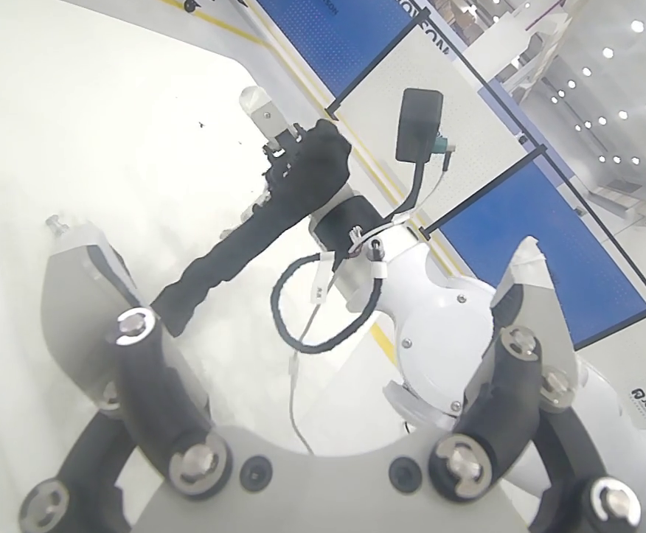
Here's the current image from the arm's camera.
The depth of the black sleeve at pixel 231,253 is 29 cm.
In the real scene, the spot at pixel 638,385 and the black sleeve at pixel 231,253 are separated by 356 cm, point to point.
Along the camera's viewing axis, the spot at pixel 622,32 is 404 cm out.
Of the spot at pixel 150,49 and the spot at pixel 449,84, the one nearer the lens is the spot at pixel 150,49.
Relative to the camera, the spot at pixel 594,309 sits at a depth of 254 cm.
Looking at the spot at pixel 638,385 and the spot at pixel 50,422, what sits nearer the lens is the spot at pixel 50,422.
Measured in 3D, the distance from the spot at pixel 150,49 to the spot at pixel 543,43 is 593 cm.
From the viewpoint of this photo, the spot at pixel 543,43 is 447 cm away.
